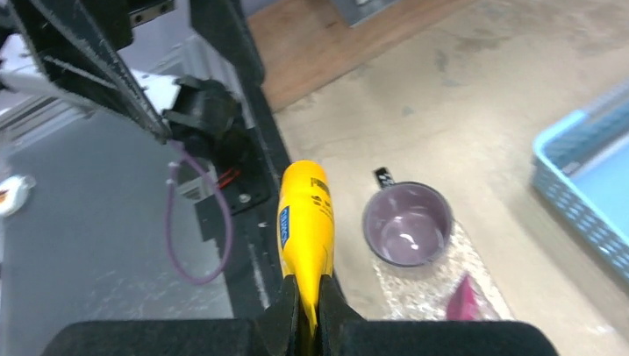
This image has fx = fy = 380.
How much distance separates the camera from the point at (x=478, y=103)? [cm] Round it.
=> 51cm or so.
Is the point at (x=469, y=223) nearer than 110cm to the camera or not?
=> Yes
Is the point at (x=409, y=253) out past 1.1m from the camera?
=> No
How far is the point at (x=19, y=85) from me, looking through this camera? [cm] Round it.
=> Approximately 45cm.
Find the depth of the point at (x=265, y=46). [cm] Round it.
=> Looks like 66cm.
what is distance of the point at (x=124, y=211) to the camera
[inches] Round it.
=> Roughly 24in.
